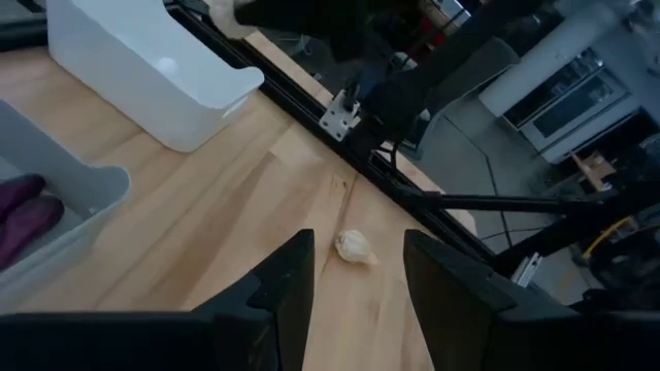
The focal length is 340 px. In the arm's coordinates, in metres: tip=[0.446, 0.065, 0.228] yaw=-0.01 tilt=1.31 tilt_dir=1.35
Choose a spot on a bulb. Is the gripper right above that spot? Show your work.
Bulb: pixel (354, 246)
Where the gripper would land: below the image
Gap right in the image ≈ 0.158 m
Gap up in the image ≈ 0.212 m
Image right, in the arm's axes = (cos(yaw), sin(yaw)) = (cos(-0.01), sin(-0.01)) = (1.000, -0.010)
Image up, in the arm's axes = (-sin(yaw), cos(yaw)) = (0.010, 1.000)
Move = gap right × image right + gap up × image up = 0.158 × (1.000, -0.010) + 0.212 × (0.010, 1.000) = (0.160, 0.210) m
New position = tip + move = (0.446, 0.065) + (0.160, 0.210) = (0.606, 0.275) m
Length of the move = √(0.160² + 0.210²) = 0.264 m
Lined up (within 0.02 m)? 0.264 ≥ 0.02, so no
